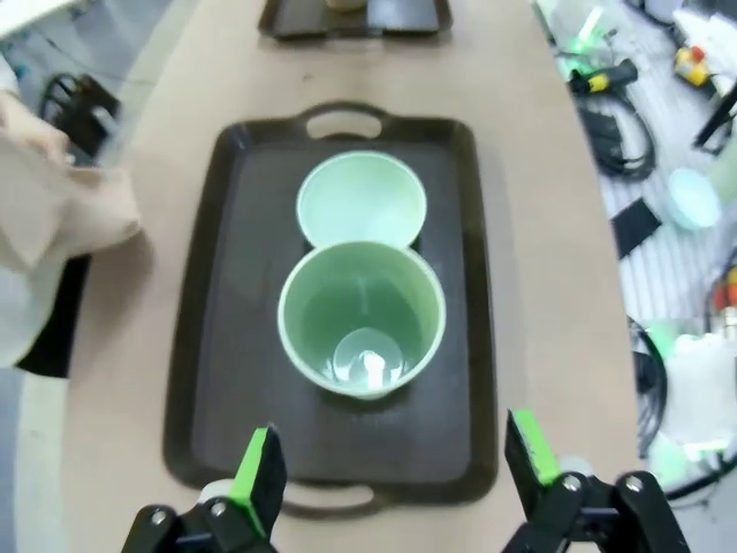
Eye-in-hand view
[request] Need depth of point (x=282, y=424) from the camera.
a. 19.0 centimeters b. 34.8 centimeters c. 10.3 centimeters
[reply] b
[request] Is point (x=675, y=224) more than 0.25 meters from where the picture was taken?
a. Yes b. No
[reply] a
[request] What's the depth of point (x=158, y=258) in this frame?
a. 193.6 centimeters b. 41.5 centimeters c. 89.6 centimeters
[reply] b
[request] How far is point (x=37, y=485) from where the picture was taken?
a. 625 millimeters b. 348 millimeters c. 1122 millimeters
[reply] c
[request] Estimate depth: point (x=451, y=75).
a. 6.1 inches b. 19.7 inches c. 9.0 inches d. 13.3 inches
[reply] b
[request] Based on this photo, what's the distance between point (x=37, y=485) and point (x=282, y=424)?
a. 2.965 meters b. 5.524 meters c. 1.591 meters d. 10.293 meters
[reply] c
